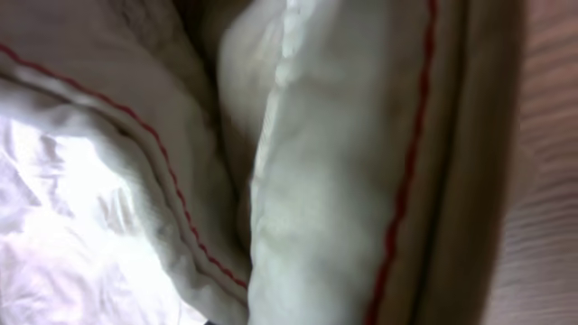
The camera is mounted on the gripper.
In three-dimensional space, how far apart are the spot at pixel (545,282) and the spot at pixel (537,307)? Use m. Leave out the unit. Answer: 0.017
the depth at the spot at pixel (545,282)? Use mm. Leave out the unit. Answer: 158
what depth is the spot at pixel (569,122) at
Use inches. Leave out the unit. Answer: 5.3
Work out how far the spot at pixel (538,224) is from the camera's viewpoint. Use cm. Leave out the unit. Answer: 15.1
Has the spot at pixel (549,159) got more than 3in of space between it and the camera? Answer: Yes
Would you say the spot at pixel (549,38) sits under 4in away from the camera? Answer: No
